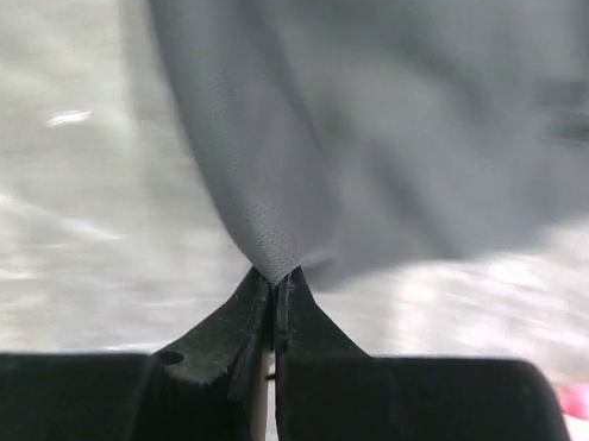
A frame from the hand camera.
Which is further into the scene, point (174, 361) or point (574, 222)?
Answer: point (574, 222)
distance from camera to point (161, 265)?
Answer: about 21.9 centimeters
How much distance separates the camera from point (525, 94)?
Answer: about 21.7 centimeters
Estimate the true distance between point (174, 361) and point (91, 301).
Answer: about 17.1 centimeters
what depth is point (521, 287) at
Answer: about 25.8 centimeters
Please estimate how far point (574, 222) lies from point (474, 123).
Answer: about 8.5 centimeters
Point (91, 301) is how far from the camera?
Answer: about 22.0 centimeters
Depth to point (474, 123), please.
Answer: about 21.9 centimeters
